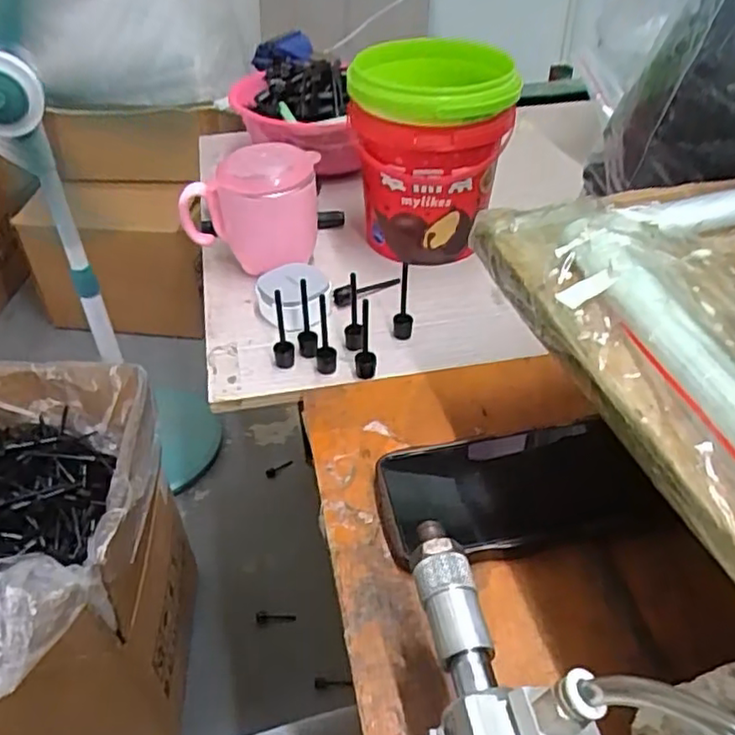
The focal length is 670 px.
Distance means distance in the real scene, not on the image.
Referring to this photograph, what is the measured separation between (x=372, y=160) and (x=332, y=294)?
11.3 centimetres

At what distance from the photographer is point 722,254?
32.7 cm

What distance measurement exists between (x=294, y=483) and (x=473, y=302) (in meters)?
0.835

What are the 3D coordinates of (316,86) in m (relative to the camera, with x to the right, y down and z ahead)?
(-0.051, -0.285, 0.675)

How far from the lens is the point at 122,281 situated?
5.088ft

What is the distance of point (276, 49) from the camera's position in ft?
2.705

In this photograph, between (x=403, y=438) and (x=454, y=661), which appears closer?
(x=454, y=661)

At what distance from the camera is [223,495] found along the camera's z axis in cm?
130.4

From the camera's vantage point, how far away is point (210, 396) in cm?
47.0

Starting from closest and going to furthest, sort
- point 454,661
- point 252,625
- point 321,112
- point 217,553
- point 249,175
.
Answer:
point 454,661 → point 249,175 → point 321,112 → point 252,625 → point 217,553

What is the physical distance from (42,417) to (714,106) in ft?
2.886

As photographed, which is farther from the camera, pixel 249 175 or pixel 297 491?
pixel 297 491

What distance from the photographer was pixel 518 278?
33.3cm

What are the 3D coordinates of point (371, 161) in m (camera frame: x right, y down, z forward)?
(0.003, -0.167, 0.541)

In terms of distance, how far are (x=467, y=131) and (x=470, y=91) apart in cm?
2.9

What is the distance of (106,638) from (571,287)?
0.652 meters

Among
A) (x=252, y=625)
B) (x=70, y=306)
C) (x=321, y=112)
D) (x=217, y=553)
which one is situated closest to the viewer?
(x=321, y=112)

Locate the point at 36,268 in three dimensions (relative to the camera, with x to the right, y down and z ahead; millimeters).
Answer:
(-764, -229, 1542)

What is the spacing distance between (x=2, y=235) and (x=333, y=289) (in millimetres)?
1424

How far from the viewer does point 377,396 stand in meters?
0.455

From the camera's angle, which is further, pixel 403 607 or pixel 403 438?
pixel 403 438

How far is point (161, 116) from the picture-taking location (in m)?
1.153

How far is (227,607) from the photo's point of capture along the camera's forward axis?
1.110 meters
